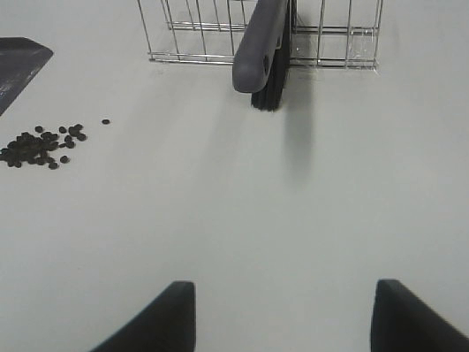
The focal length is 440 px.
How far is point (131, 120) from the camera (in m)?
0.511
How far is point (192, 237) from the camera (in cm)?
40.8
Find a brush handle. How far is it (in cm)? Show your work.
Position in the image: (263, 31)
Endpoints: (242, 38), (275, 50)
Size in the image = √((275 - 242)² + (50 - 38)²) = 35 px
Actual size ≈ 2.8 cm
Distance from the camera = focal length × actual size / size in the image = 440 × 2.8 / 35 = 35.2 cm
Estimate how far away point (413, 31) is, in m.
0.622
